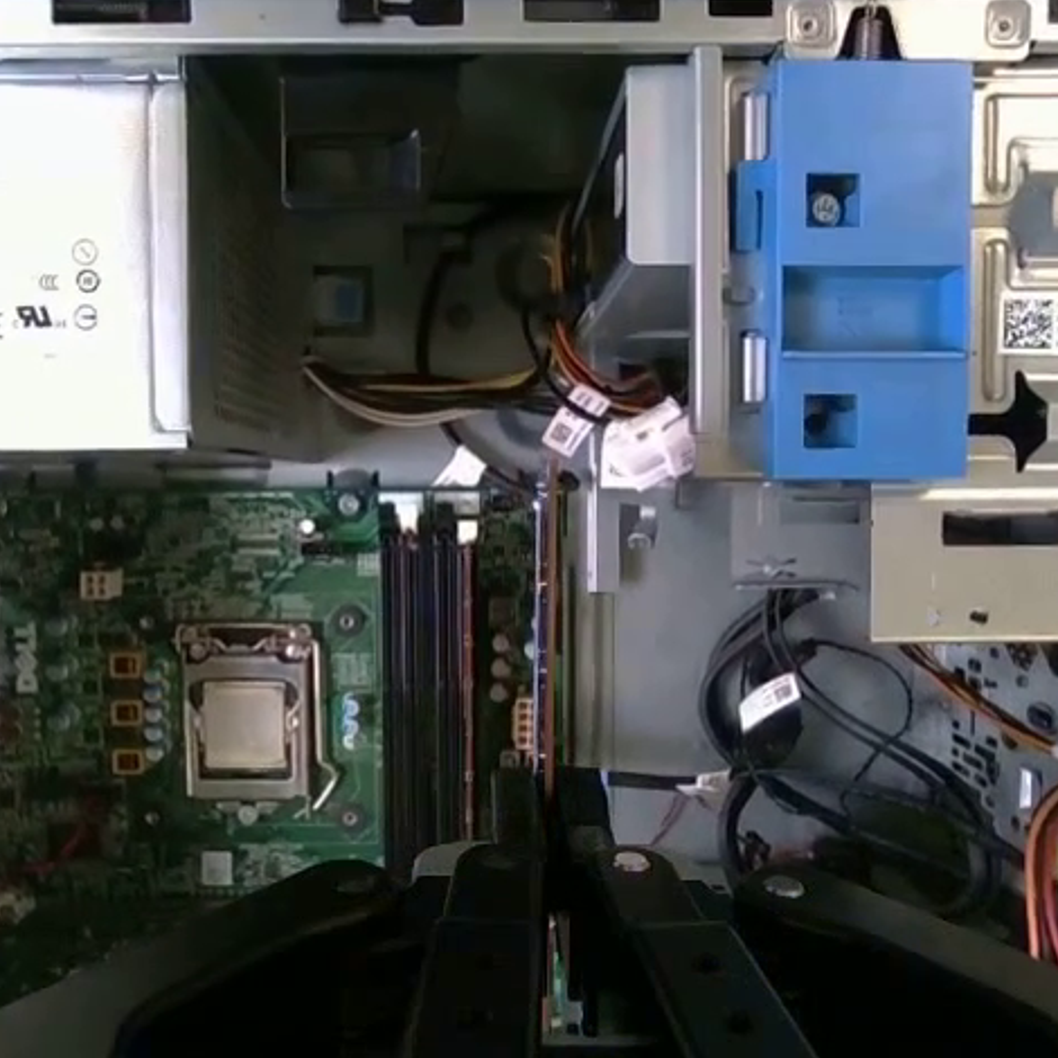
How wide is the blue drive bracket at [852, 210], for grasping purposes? roughly 0.044m
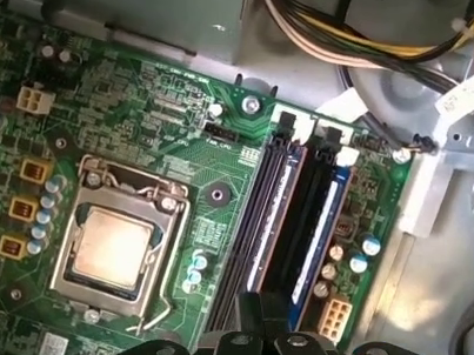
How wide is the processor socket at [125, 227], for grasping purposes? roughly 0.050m
